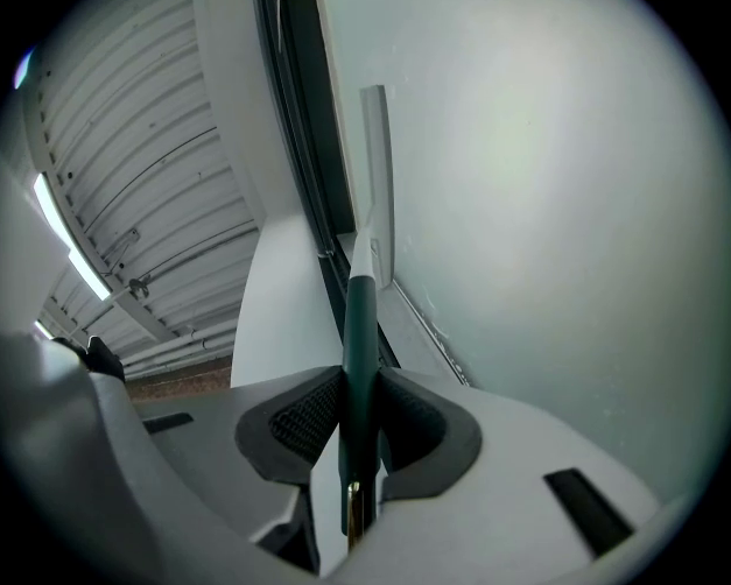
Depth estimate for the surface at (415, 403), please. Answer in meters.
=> 0.071
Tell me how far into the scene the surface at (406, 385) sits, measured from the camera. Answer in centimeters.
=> 8.1
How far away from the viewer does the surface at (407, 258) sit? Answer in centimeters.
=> 22.3
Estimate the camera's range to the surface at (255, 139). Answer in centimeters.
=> 64.4
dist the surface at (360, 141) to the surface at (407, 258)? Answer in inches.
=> 7.3
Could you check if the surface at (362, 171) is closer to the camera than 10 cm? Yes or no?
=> No
